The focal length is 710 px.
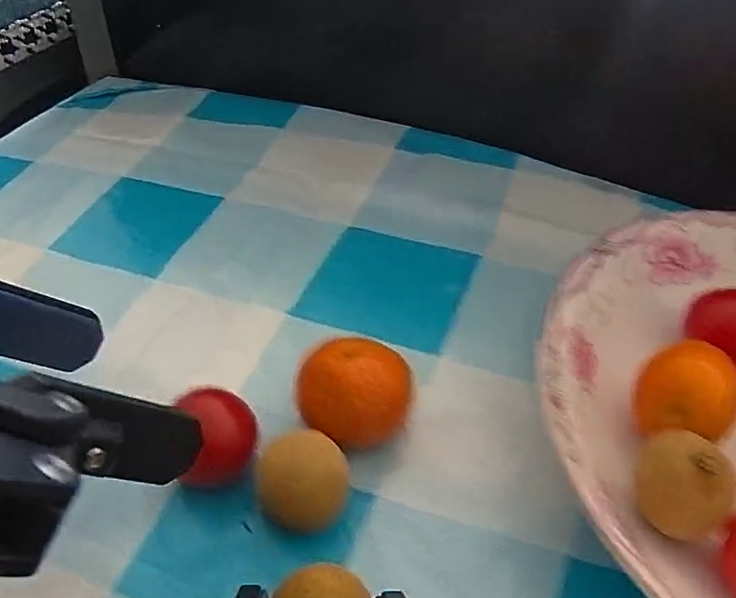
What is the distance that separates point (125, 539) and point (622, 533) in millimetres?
128

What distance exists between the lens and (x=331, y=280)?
0.253 m

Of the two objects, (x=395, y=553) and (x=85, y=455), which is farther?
(x=395, y=553)

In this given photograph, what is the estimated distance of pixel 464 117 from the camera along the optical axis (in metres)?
0.311

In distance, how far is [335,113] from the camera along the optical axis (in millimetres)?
336

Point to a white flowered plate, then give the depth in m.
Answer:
(606, 312), 0.210 m

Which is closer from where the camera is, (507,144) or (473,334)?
(473,334)

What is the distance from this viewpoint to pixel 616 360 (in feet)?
0.673

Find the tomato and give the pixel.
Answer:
(219, 436)

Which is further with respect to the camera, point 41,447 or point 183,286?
point 183,286

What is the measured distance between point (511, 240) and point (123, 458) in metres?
0.177

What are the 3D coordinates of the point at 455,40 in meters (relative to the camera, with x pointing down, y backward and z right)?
(-0.111, -0.286, 0.038)

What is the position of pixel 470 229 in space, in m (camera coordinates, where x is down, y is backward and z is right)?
(-0.028, -0.275, 0.040)

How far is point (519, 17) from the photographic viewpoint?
0.872 ft

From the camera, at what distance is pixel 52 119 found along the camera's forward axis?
1.158 ft

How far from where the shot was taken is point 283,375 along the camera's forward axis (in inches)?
8.67

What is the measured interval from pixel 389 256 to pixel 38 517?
183mm

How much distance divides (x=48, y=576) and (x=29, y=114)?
0.321 meters

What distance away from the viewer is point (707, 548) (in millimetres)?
160
